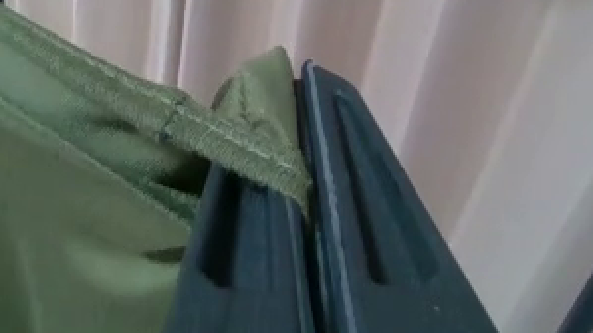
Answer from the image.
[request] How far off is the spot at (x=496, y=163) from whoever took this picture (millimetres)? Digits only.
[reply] 827
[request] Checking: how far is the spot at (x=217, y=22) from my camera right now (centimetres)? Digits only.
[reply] 88.7
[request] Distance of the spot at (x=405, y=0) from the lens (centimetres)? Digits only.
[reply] 75.8
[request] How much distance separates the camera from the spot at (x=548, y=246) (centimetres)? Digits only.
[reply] 86.4
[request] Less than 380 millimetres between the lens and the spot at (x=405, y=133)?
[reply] no
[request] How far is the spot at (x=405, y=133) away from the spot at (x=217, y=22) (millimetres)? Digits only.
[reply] 301
